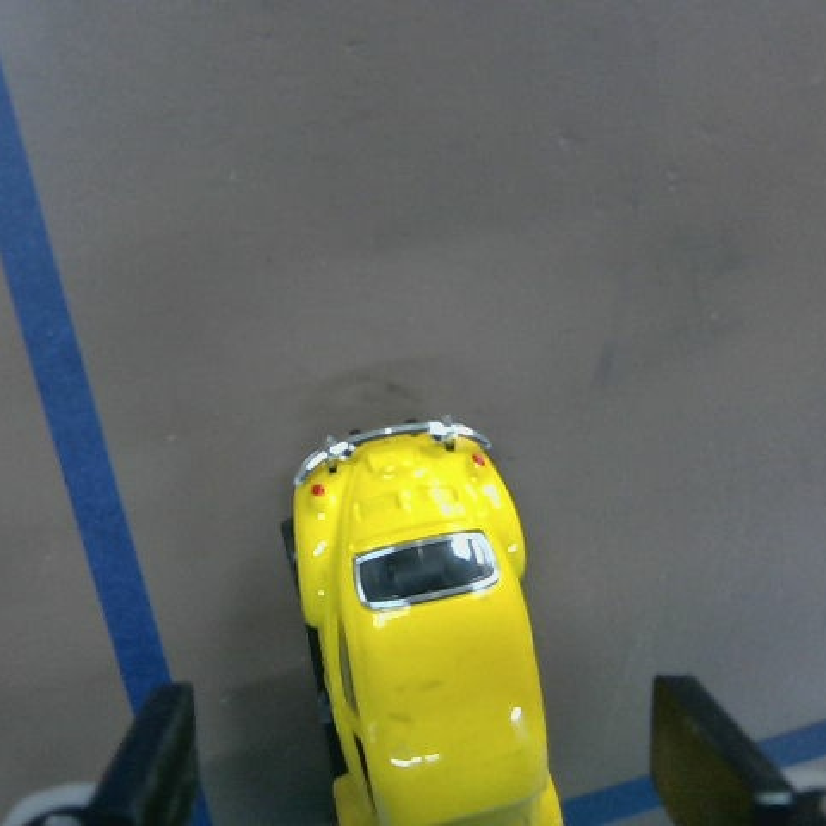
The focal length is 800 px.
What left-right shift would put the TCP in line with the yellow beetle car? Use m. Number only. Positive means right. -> -0.004
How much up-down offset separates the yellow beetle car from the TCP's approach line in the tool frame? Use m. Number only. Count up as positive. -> 0.036
